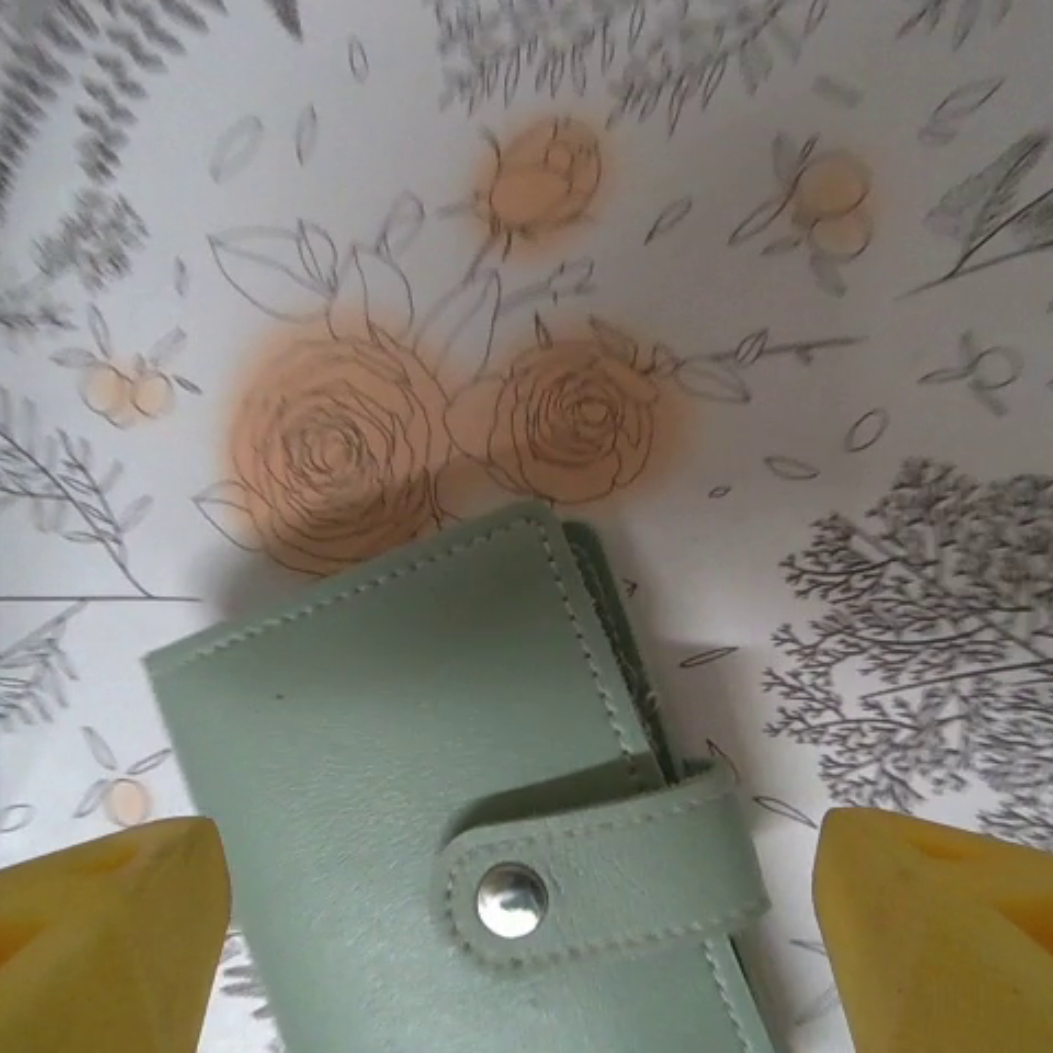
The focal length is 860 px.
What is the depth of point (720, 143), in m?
0.133
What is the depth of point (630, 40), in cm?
13.6
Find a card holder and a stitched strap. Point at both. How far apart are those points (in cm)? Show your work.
Card holder: pixel (477, 861), depth: about 11.7 cm
Stitched strap: pixel (648, 872), depth: about 11.6 cm
Difference across the image: about 2.3 cm
Depth difference = 11.7 - 11.6 = 0.1 cm
Straight-line distance = sqrt(difference across the image^2 + depth difference^2) = sqrt(2.3^2 + 0.1^2) = 2.3 cm
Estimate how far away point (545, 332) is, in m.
0.140
